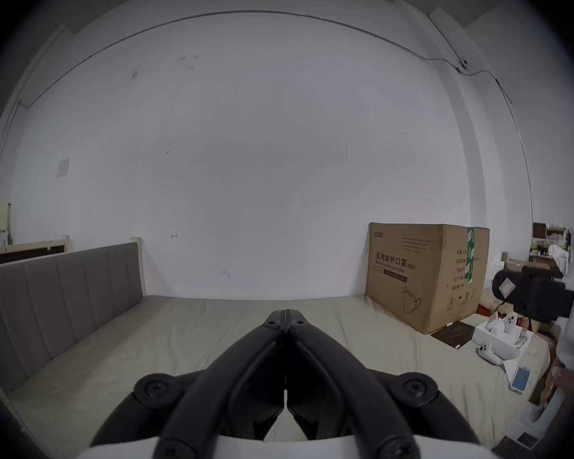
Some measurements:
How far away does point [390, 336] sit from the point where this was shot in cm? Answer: 64.6 cm
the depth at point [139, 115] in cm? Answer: 95.0 cm
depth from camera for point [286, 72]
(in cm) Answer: 110.0 cm
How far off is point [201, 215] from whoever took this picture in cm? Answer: 105.5 cm
